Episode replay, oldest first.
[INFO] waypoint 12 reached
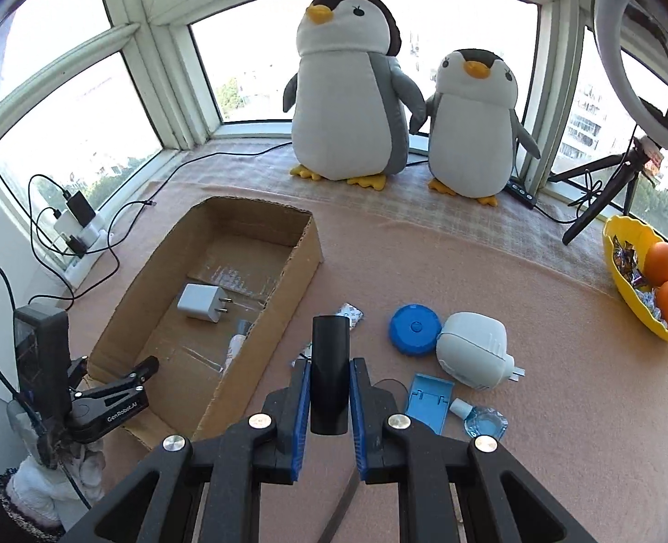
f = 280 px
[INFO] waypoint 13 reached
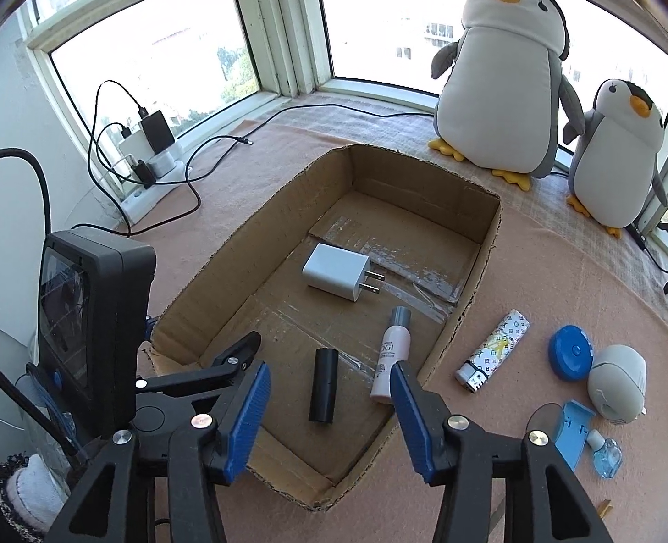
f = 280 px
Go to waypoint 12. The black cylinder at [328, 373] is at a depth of 10.9 centimeters.
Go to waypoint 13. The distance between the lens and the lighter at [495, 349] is 18.6 centimeters.
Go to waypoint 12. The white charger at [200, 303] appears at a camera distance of 27.2 centimeters.
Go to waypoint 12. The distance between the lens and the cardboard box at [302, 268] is 26.8 centimeters.
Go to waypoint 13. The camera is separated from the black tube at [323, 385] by 18.2 centimeters.
